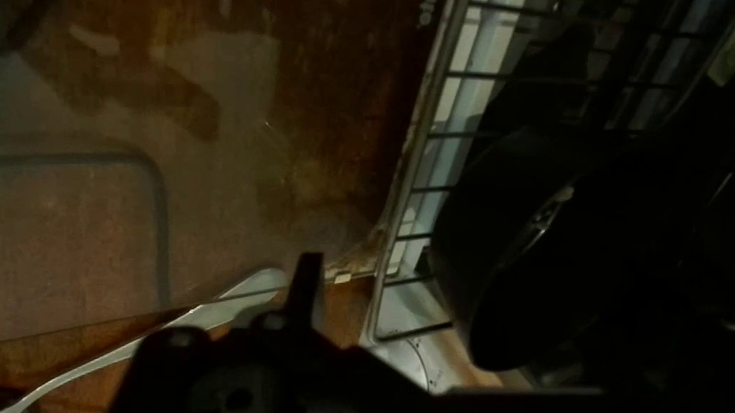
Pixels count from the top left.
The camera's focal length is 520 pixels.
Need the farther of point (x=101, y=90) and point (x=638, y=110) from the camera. point (x=638, y=110)
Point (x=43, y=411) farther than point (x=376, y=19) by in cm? 3.6
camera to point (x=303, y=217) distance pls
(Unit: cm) 25.7
